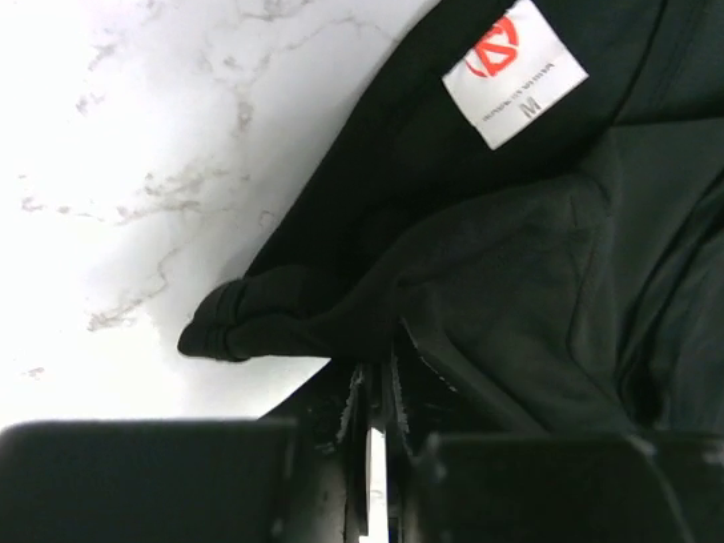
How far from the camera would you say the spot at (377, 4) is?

12.0 cm

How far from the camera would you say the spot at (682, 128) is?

15.2 cm

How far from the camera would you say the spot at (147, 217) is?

12.2 cm

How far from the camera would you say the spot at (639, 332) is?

18.0 cm

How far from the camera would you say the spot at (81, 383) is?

13.1 cm

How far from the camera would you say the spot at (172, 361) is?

13.7 cm

